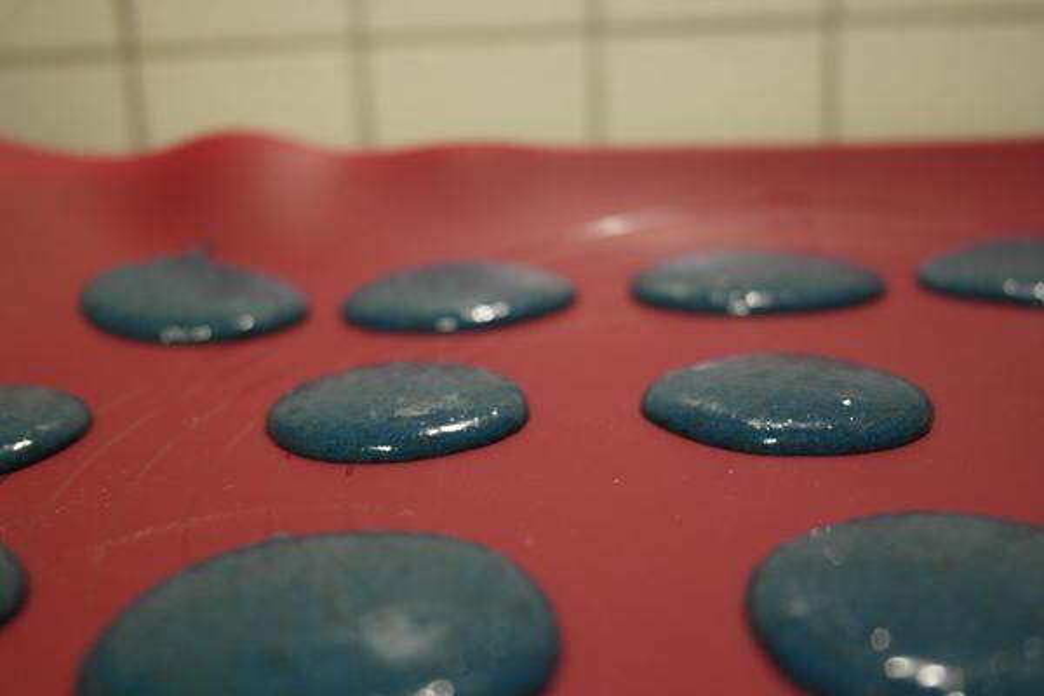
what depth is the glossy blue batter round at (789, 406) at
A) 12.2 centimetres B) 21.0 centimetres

B

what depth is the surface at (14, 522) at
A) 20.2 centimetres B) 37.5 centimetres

A

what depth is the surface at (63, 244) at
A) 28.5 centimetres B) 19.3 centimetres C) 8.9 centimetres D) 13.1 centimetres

A

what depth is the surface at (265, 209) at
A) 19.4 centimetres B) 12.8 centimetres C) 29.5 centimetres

C

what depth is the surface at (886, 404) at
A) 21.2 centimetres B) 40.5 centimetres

A

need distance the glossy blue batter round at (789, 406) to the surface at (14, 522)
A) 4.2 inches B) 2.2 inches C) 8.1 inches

A

